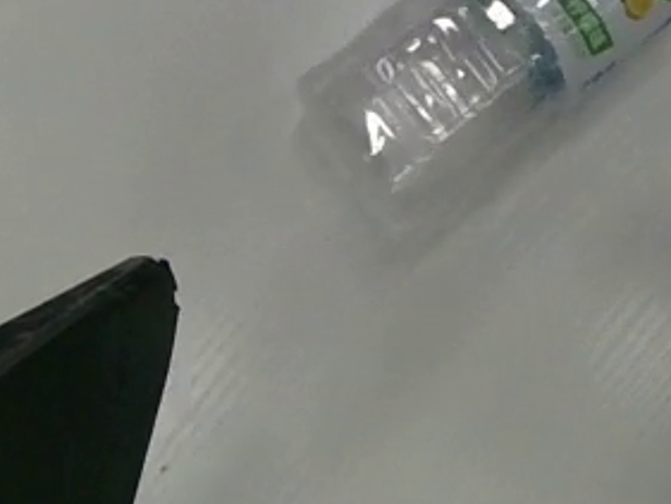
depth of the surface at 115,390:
13 centimeters
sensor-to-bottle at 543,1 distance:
28 centimeters
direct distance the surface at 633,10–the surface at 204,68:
16 centimeters
